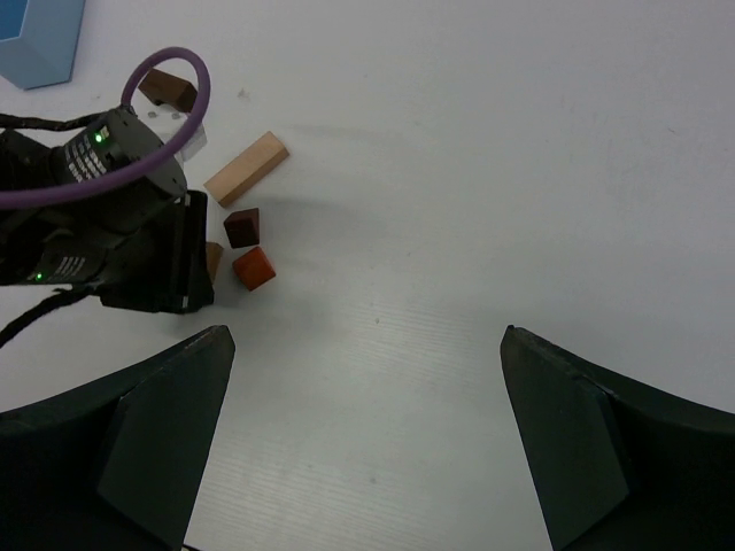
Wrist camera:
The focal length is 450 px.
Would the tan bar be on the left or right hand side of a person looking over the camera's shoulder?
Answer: Left
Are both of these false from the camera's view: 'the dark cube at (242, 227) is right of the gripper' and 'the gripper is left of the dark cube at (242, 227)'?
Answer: Yes
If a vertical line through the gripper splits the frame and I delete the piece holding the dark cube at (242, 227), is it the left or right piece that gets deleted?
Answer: Left
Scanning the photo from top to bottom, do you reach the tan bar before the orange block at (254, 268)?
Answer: Yes
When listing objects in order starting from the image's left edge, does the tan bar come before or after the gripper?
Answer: Before
